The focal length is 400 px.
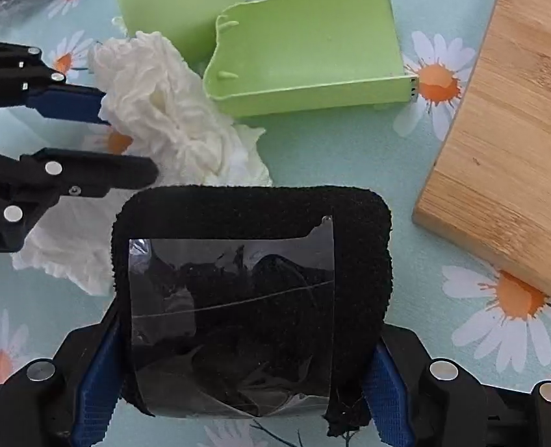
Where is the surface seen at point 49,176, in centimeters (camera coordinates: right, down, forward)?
(-8.3, -1.6, 13.0)

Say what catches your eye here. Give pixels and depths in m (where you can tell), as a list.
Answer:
- tissue [167,106]: 0.152 m
- clear plastic window [258,255]

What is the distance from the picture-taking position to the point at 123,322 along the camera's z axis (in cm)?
9.0

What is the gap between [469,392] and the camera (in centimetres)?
7.2

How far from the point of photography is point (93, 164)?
0.14 m

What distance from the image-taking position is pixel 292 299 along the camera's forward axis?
9.0 cm

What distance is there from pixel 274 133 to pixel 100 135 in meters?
0.10

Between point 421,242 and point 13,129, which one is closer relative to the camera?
point 421,242

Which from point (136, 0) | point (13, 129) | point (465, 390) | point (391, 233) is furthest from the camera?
point (13, 129)

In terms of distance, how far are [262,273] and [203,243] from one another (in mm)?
15

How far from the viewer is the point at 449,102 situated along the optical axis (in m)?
0.16

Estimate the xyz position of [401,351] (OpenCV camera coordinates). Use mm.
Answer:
(31, 31, 90)

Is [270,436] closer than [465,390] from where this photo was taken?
No

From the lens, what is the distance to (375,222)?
0.09 m

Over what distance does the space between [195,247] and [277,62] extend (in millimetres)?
114

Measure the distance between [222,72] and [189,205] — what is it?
0.306ft

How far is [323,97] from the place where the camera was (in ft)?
0.52

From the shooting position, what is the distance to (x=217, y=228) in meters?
0.09
